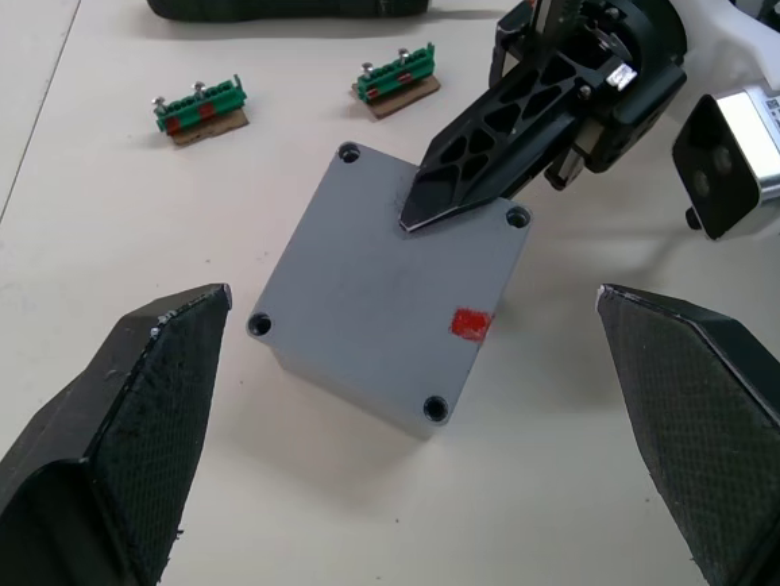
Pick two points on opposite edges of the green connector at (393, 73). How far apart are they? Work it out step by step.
Real size ≈ 4.5 cm
Opposite edges: (356, 90), (433, 56)
Size in pixels = √((433 - 356)² + (90 - 56)²) = 84 px
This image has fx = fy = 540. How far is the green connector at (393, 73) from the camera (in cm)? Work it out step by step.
Distance from the camera = focal length × real size / size in pixels = 540 × 4.5 / 84 = 28.9 cm
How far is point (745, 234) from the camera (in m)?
0.175
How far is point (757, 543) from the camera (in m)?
0.060
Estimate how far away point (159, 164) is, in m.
0.284
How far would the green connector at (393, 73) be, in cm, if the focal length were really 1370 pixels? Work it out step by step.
Distance from the camera = focal length × real size / size in pixels = 1370 × 4.5 / 84 = 73.4 cm
